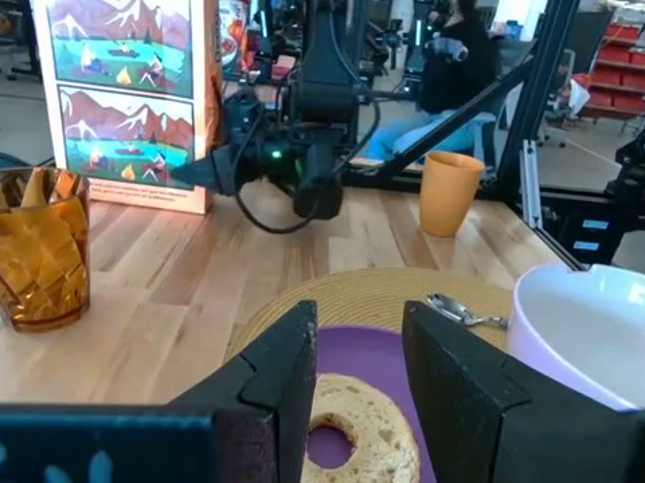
[INFO] camera depth of the bagel near (352, 408): 278 mm.
[INFO] the bagel near (352, 408) offset above or below gripper aim (wrist camera): Down 138 mm.
